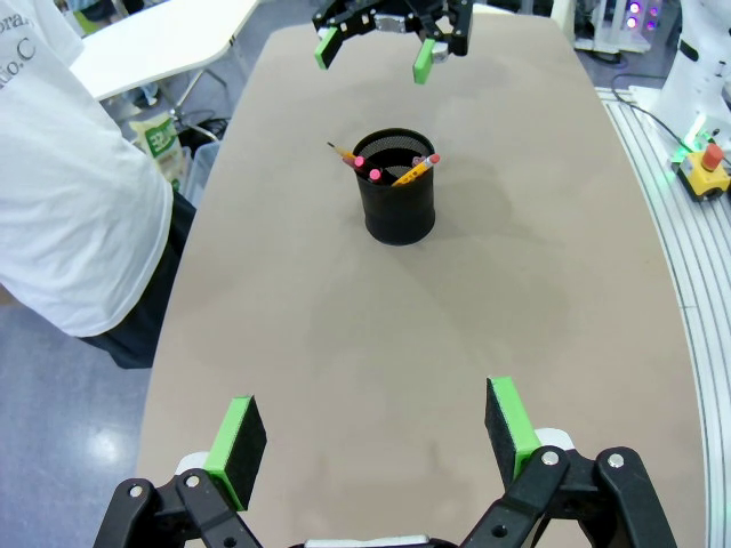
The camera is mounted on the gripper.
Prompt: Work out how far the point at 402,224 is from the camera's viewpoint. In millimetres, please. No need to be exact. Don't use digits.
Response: four hundred thirty-four millimetres

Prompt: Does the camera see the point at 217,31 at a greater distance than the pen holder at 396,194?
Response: yes

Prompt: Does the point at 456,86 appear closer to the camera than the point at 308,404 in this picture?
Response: no

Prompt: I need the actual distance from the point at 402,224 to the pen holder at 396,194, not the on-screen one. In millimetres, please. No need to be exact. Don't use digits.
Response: forty-eight millimetres

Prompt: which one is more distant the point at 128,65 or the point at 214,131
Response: the point at 214,131

